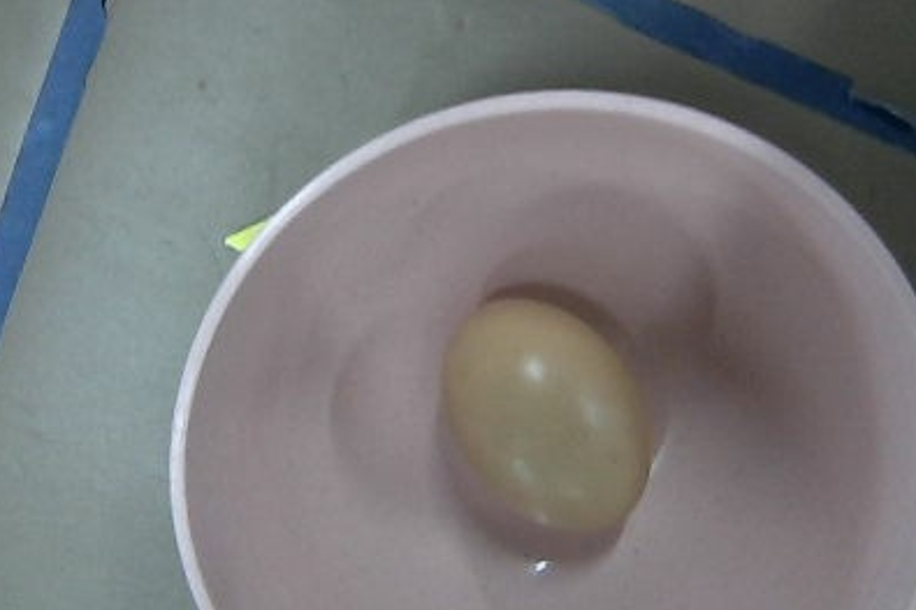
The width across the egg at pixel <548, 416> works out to 54 millimetres.
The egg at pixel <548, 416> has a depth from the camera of 231 millimetres.
